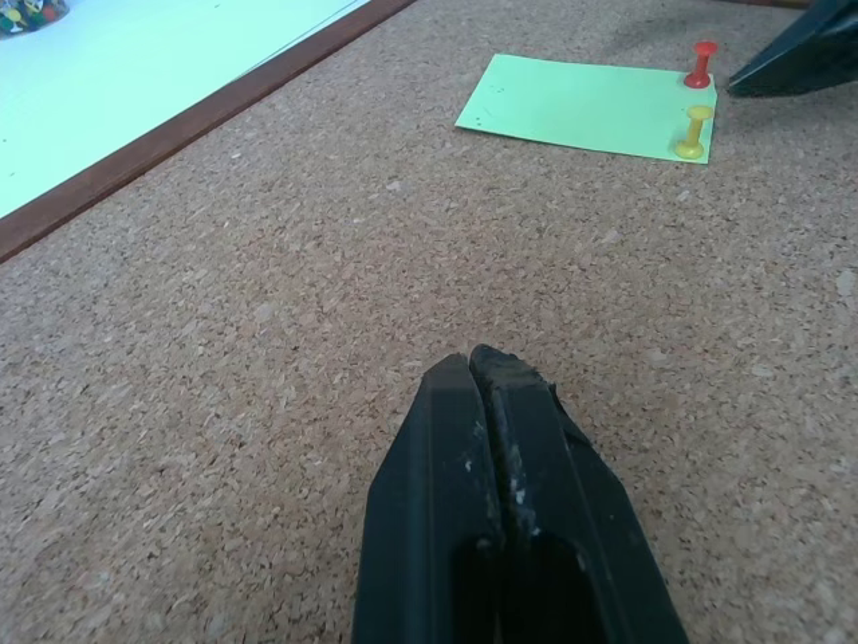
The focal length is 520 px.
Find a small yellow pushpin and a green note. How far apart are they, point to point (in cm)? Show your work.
Small yellow pushpin: pixel (689, 148), depth ≈ 14.8 cm
Green note: pixel (626, 110), depth ≈ 16.5 cm
Difference in the image plane ≈ 2.1 cm
Depth difference = 16.5 - 14.8 = 1.7 cm
Straight-line distance = √(difference in the image plane² + depth difference²) = √(2.1² + 1.7²) = 2.7 cm
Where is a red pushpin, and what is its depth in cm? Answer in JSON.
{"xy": [699, 79], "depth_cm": 16.8}
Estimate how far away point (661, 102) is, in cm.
16.6
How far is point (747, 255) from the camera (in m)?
0.122
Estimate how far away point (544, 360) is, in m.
0.109
